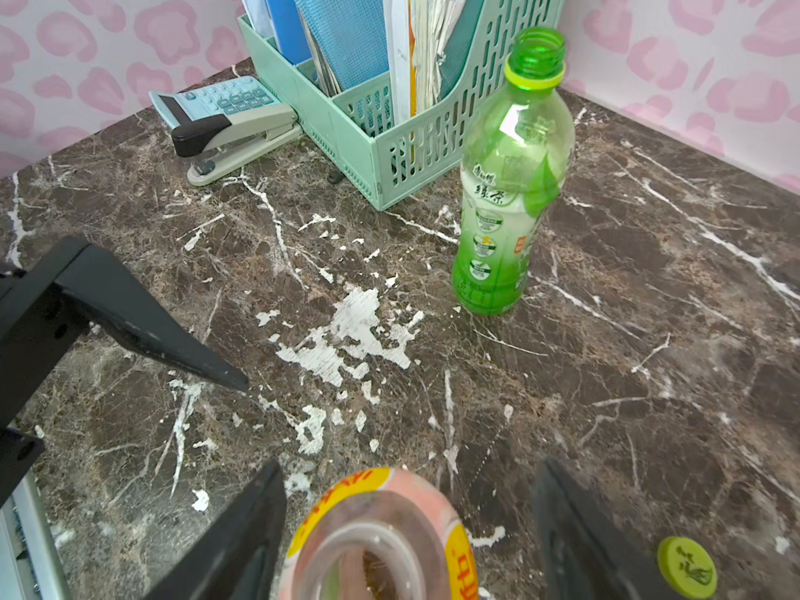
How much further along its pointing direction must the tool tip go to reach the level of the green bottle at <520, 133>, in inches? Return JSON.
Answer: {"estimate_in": 6}
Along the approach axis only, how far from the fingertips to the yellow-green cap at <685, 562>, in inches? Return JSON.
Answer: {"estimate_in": 3}
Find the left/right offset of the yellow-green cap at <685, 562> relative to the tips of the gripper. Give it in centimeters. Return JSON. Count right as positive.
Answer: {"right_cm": 18}
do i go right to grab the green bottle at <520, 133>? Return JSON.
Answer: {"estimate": true}
